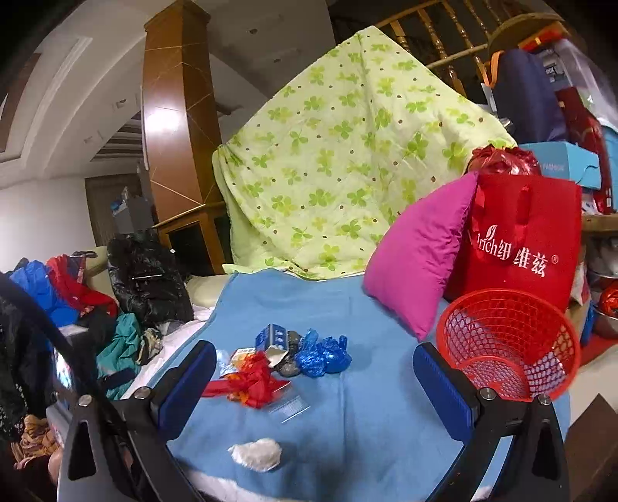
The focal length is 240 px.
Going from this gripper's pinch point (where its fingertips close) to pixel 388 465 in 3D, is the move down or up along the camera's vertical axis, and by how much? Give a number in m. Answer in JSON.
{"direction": "down", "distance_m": 0.231}

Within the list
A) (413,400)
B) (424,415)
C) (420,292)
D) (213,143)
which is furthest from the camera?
(213,143)

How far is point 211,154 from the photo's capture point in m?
1.21

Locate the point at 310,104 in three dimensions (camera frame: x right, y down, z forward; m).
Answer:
(-0.011, -0.913, 1.057)

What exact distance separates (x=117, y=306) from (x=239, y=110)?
405.5 cm

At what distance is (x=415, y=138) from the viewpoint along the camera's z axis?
0.71 meters

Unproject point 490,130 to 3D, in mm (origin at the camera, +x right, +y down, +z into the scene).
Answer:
(568, -453, 493)

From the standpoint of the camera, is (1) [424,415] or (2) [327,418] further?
(2) [327,418]

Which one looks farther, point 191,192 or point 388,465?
point 191,192

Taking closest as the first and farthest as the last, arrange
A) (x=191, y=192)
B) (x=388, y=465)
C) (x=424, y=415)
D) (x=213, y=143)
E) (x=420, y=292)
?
(x=388, y=465)
(x=424, y=415)
(x=420, y=292)
(x=191, y=192)
(x=213, y=143)

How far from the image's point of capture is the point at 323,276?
1033mm

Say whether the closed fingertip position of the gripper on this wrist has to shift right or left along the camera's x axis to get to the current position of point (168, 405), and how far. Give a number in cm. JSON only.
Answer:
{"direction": "left", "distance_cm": 5.4}

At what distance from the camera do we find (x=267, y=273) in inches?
37.24

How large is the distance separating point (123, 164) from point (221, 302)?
4735mm

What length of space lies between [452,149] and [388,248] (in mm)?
417

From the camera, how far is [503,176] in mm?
329

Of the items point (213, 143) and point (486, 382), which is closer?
point (486, 382)

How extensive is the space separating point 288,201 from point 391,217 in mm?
530

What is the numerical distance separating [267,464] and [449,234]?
21.36 inches

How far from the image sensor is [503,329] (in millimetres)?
328

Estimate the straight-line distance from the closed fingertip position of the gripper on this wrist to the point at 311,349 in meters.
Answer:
0.34

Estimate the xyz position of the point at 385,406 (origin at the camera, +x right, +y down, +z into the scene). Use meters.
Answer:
(0.120, 0.222, 0.336)

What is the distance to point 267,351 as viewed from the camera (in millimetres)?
453

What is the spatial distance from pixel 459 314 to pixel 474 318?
4.4cm

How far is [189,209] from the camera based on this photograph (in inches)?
45.06

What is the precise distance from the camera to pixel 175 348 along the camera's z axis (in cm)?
66.0

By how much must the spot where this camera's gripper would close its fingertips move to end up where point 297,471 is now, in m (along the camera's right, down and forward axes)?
(-0.024, 0.253, 0.126)
